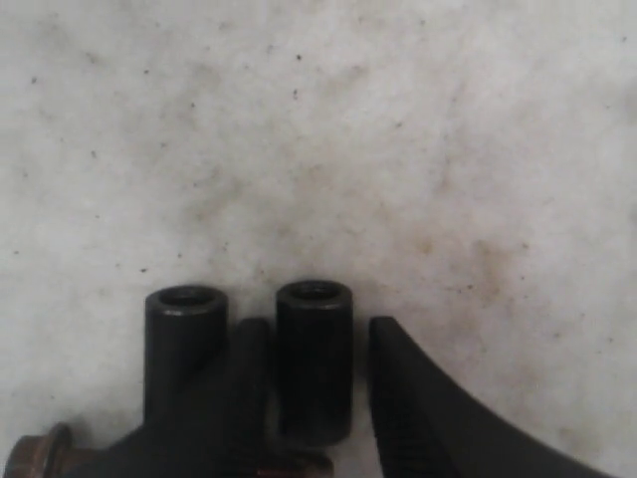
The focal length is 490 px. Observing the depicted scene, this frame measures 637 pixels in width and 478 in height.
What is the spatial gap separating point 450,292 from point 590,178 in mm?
44

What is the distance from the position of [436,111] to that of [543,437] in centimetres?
9.3

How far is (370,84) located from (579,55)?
49 mm

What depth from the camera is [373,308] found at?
0.12m

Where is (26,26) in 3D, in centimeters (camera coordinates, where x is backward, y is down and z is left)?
(-10.2, -4.0, 6.1)

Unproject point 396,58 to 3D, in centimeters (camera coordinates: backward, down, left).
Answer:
(-11.0, -3.6, -1.7)

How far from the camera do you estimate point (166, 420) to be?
73mm

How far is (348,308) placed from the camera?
10.7 centimetres

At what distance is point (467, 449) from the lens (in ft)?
0.22

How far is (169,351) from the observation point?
0.333 ft

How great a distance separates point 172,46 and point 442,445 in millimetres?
92

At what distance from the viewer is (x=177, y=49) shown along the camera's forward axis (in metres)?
0.11

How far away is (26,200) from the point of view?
10.9cm

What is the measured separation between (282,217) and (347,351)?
0.111ft

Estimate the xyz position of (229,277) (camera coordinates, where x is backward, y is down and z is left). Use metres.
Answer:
(-0.116, 0.014, 0.021)

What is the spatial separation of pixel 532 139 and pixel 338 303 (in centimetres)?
6.1

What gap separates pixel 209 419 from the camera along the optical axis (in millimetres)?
74

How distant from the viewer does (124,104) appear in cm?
10.7
